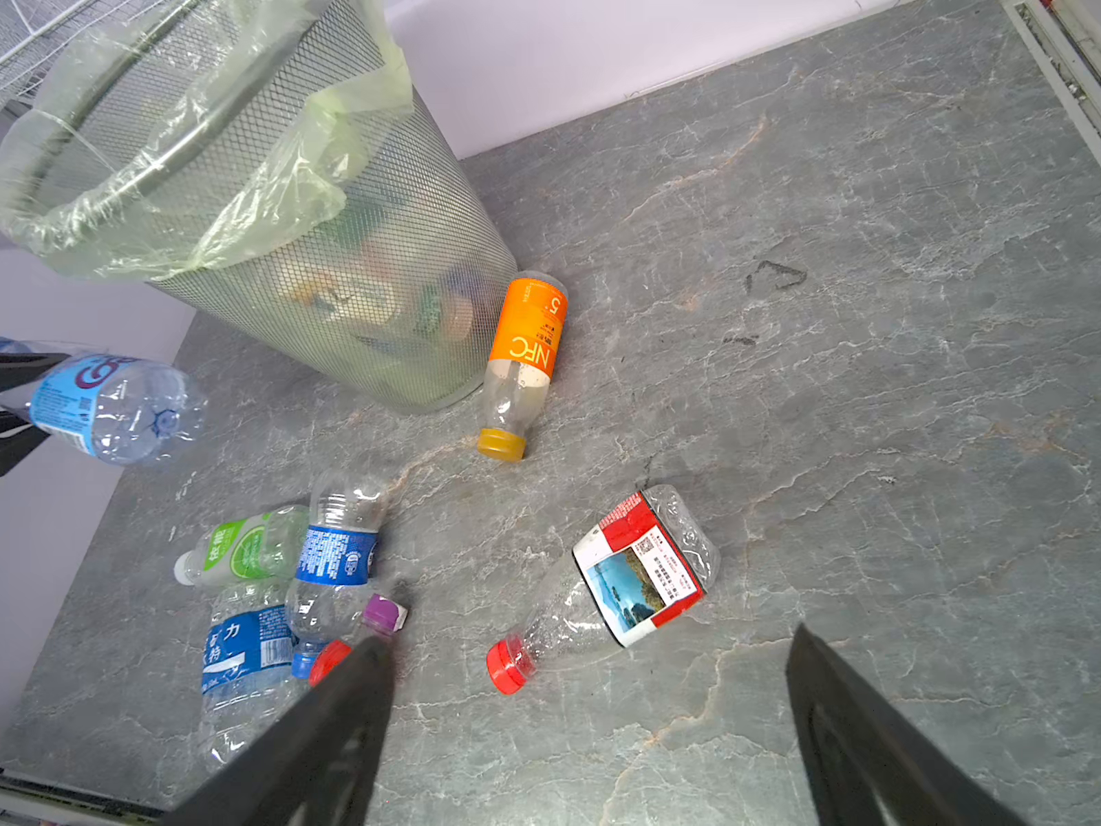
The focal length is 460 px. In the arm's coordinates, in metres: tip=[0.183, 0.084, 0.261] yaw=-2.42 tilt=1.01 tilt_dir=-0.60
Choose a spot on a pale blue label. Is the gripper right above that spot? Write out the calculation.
Pale blue label: pixel (336, 552)
Where the gripper would land: (724, 662)
Offset right in the image ≈ -0.299 m
Offset up in the image ≈ 0.079 m
Image right, in the arm's axes = (cos(yaw), sin(yaw)) = (cos(-2.42), sin(-2.42)) = (-0.751, -0.661)
Image up, in the arm's axes = (-sin(yaw), cos(yaw)) = (0.661, -0.751)
Move = offset right × image right + offset up × image up = -0.299 × (-0.751, -0.661) + 0.079 × (0.661, -0.751) = (0.277, 0.138) m
Goal = tip + move = (0.183, 0.084) + (0.277, 0.138) = (0.460, 0.222) m
Length of the move = √(0.277² + 0.138²) = 0.309 m
Lined up (within 0.02 m)? 0.309 ≥ 0.02, so no
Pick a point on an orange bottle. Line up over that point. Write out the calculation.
Orange bottle: pixel (524, 351)
Where the gripper would land: (724, 662)
Offset right in the image ≈ -0.130 m
Offset up in the image ≈ 0.223 m
Image right, in the arm's axes = (cos(yaw), sin(yaw)) = (cos(-2.42), sin(-2.42)) = (-0.751, -0.661)
Image up, in the arm's axes = (-sin(yaw), cos(yaw)) = (0.661, -0.751)
Move = offset right × image right + offset up × image up = -0.130 × (-0.751, -0.661) + 0.223 × (0.661, -0.751) = (0.245, -0.082) m
Goal = tip + move = (0.183, 0.084) + (0.245, -0.082) = (0.428, 0.002) m
Length of the move = √(0.245² + (-0.082)²) = 0.258 m
Lined up to begin with (within 0.02 m)? 0.258 ≥ 0.02, so no
